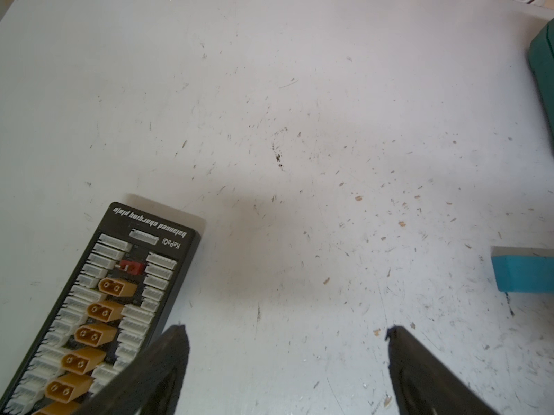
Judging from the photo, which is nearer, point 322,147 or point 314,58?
point 322,147

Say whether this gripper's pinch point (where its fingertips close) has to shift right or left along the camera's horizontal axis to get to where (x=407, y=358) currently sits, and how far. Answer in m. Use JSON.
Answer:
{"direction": "right", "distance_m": 0.040}

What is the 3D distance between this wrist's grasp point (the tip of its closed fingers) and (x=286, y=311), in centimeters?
9.7

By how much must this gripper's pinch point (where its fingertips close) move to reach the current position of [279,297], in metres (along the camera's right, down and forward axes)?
(-0.002, 0.020, 0.095)

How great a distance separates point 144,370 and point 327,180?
0.188 m

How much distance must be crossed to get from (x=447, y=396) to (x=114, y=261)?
0.668 ft

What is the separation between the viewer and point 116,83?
0.236m

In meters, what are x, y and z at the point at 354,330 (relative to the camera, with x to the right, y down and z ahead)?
(0.064, 0.094, 0.187)

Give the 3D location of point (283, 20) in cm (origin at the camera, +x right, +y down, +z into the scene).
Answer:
(0.8, -21.1, 27.7)

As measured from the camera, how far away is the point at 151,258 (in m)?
0.176

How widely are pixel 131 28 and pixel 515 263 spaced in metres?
0.437

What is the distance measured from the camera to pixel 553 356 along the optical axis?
19.0cm

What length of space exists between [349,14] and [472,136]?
0.204 meters

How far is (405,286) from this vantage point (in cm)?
19.9

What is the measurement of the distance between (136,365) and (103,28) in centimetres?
32.1

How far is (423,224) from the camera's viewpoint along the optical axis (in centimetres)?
21.6

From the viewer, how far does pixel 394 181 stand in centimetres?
22.7

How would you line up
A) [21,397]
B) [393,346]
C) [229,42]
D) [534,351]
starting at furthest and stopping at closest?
[229,42]
[534,351]
[21,397]
[393,346]

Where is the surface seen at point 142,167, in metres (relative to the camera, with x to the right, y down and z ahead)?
(-0.120, -0.034, 0.214)

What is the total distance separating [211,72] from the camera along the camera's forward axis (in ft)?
0.815

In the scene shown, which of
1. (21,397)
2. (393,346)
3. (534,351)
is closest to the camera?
(393,346)

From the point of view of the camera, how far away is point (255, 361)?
0.582ft

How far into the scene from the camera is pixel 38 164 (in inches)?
8.22

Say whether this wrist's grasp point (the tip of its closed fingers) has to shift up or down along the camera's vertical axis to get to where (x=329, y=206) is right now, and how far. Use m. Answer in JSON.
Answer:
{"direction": "up", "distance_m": 0.050}

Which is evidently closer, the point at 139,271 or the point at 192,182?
the point at 139,271

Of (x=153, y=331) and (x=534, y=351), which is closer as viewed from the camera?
(x=153, y=331)

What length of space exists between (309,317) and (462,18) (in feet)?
1.357
